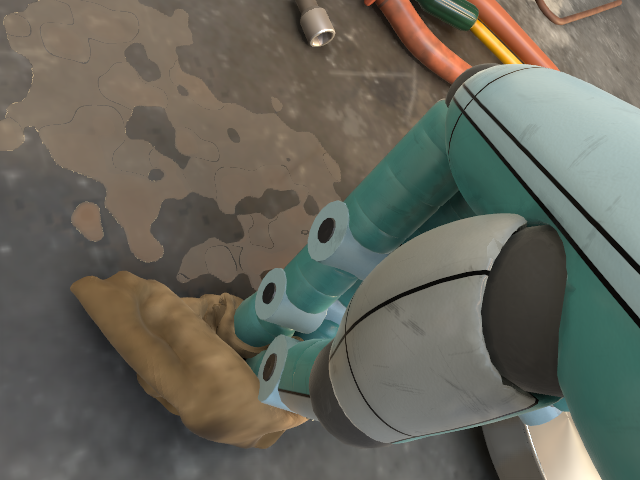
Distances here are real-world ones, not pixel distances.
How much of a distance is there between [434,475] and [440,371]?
0.172 meters

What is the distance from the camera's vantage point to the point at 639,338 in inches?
2.63

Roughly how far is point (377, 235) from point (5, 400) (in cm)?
11.5

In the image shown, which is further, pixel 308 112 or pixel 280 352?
pixel 308 112

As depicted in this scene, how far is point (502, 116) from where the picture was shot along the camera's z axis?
112 mm

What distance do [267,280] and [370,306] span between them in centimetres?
8.7

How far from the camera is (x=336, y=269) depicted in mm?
169

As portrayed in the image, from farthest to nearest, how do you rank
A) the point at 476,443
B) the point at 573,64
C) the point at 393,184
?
the point at 573,64 → the point at 476,443 → the point at 393,184

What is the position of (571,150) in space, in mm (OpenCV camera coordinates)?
(39, -14, 92)

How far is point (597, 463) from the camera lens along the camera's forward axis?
0.073 metres

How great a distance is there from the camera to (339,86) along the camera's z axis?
12.12 inches

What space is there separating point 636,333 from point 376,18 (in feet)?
1.048

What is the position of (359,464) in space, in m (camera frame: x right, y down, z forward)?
(0.015, 0.086, 0.226)

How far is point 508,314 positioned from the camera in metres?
0.085

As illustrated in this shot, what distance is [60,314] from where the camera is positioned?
18.5 cm

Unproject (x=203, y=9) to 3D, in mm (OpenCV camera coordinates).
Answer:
(-54, -106, 272)

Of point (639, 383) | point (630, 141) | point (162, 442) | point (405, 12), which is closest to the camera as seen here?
point (639, 383)

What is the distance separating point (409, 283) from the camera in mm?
97

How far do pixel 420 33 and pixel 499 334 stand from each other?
29.5 centimetres

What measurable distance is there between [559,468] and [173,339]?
0.196m

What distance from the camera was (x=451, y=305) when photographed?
0.296ft

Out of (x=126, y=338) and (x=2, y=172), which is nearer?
(x=126, y=338)

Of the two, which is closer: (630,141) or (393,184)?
(630,141)
